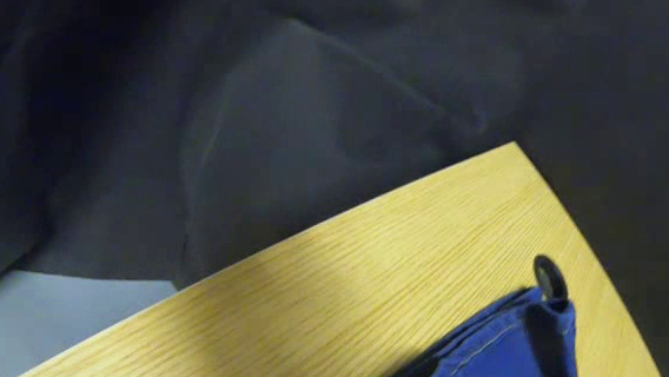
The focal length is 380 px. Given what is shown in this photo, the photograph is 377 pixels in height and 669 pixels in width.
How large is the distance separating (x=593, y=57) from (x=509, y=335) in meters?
0.356

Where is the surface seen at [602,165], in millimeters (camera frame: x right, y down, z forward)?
(315, -48, 371)

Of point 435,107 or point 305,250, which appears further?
point 435,107

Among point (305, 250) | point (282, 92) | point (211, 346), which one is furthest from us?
point (282, 92)

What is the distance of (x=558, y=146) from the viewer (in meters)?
0.410

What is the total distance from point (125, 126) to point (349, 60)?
0.296 meters

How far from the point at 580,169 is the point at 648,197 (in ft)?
0.318

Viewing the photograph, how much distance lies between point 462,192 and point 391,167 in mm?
184

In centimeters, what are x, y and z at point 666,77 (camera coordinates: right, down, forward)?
(33.4, -16.3, 27.1)

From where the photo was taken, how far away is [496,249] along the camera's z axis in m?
0.299

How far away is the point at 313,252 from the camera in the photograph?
8.20 inches

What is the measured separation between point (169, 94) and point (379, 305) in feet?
1.288

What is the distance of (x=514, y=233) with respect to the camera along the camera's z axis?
1.084 ft

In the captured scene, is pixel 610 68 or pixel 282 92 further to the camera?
pixel 282 92

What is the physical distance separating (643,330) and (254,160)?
1.990 feet

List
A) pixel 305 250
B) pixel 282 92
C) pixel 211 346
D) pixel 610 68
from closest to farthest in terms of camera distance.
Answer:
pixel 211 346 → pixel 305 250 → pixel 610 68 → pixel 282 92

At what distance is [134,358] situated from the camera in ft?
0.413

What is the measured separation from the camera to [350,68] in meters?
0.467

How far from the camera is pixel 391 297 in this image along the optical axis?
0.213m

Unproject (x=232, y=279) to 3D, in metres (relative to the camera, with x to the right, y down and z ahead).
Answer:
(-0.050, 0.048, 0.173)

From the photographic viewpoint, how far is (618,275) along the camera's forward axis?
1.255 feet

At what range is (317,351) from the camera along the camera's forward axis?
167 mm
